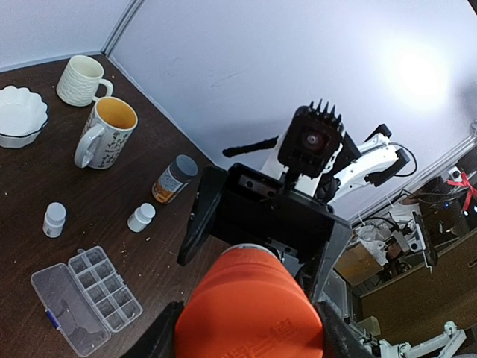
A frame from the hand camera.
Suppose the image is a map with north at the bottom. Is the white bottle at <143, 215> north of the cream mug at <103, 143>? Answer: yes
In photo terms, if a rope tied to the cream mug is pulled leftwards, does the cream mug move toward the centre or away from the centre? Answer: away from the centre
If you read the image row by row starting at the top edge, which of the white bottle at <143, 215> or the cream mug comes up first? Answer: the cream mug
